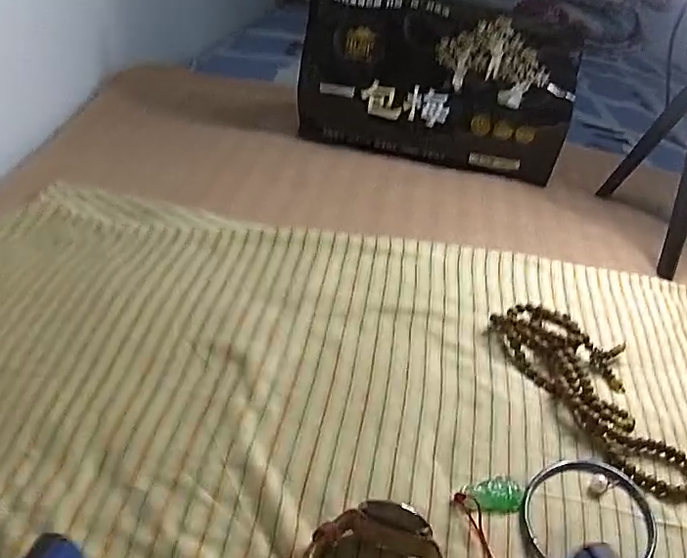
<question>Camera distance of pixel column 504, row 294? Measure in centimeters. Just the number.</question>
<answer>38.2</answer>
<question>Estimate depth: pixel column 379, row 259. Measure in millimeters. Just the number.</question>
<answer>390</answer>
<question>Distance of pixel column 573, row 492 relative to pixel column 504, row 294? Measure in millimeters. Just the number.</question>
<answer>152</answer>
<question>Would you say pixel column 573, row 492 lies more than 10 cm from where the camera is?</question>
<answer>yes</answer>
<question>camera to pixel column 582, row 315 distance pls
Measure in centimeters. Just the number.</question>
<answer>37.4</answer>
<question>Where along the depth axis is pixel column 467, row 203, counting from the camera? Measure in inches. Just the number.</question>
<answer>18.9</answer>
